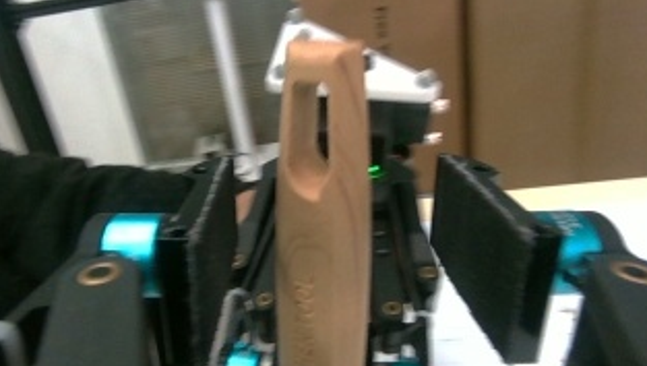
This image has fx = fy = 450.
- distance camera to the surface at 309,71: 0.3 ft.
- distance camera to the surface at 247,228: 0.6 ft.
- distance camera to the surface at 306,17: 5.9 ft.
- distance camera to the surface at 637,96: 5.8 ft.
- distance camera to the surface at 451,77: 6.1 ft.
